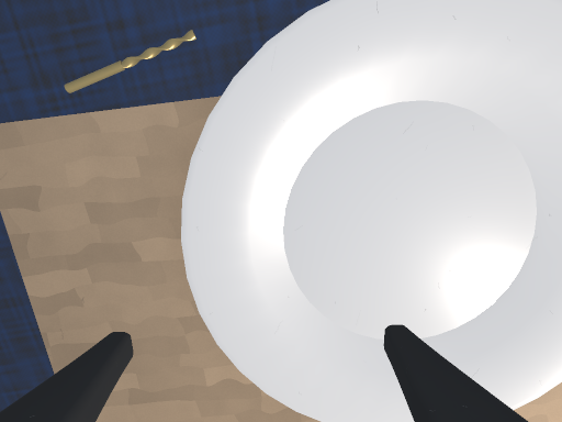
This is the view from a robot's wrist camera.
Checking: how far is pixel column 555, row 28 from my camera right now, in mm? Digits only.

153

What's the depth to the plate at pixel column 385, row 202, in mm? Digits only.

189

Camera distance of pixel column 213, row 243, in mm? Digits only.

182

